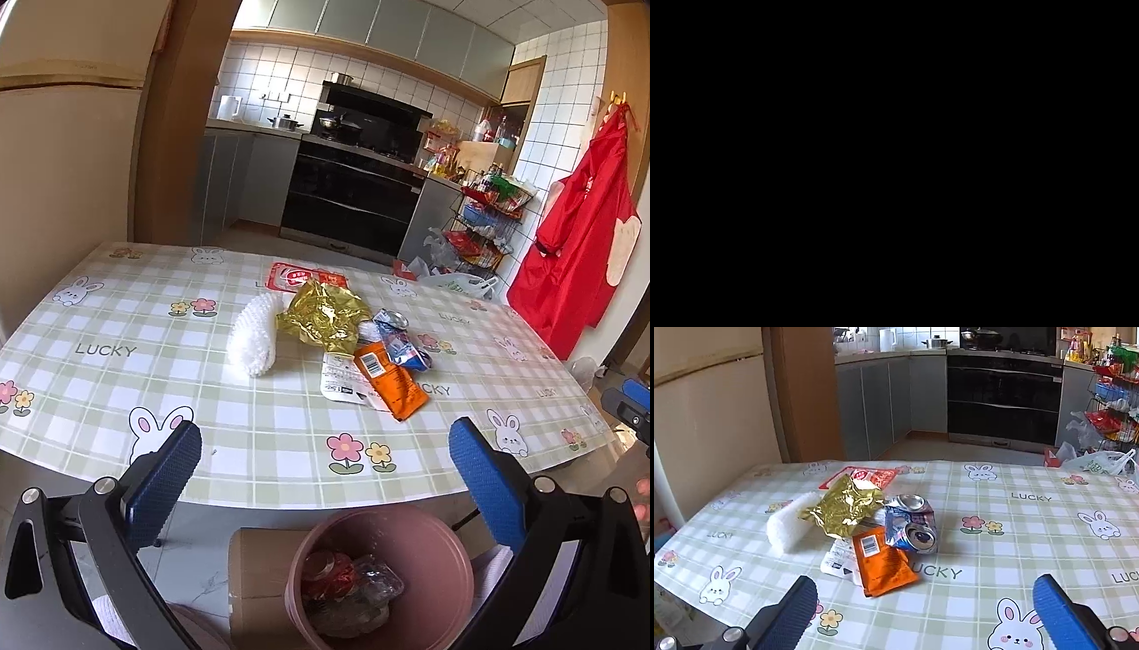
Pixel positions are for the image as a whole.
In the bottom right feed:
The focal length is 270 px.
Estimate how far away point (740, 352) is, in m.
0.624
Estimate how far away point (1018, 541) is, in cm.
44.0
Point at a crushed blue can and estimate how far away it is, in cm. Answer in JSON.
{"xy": [912, 524], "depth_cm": 41.2}
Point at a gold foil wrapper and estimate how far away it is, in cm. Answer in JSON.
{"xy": [844, 507], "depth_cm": 45.6}
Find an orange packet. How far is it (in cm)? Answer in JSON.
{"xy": [881, 562], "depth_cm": 38.5}
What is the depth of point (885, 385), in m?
1.707
